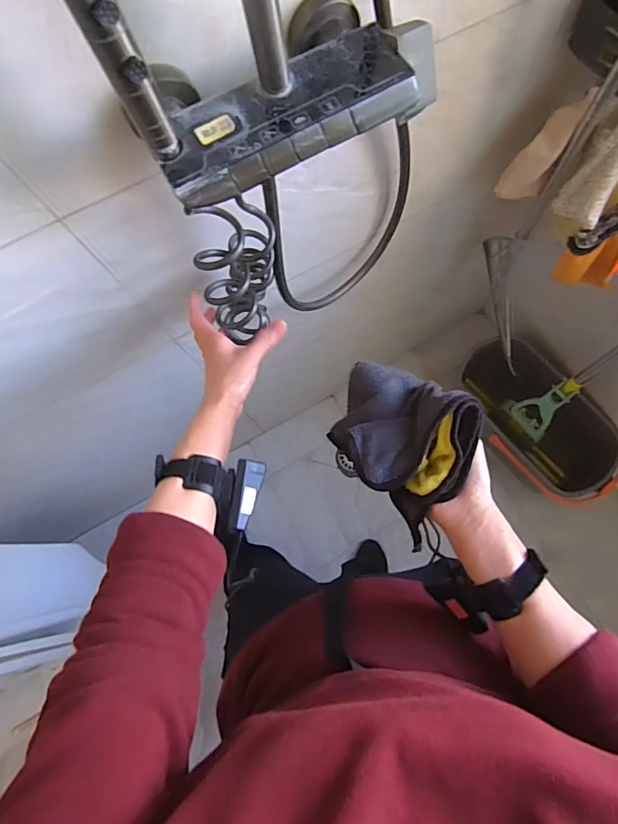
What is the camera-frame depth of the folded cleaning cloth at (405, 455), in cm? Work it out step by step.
Opposite edges: (473, 396), (414, 551)
Real span parallel to the image plane ≈ 16.3 cm
Span in pixels = √((473 − 414)² + (551 − 396)²) = 166 px
Focal length ≈ 480 px
Distance from the camera = focal length × real span / span in pixels = 480 × 16.3 / 166 = 47.1 cm
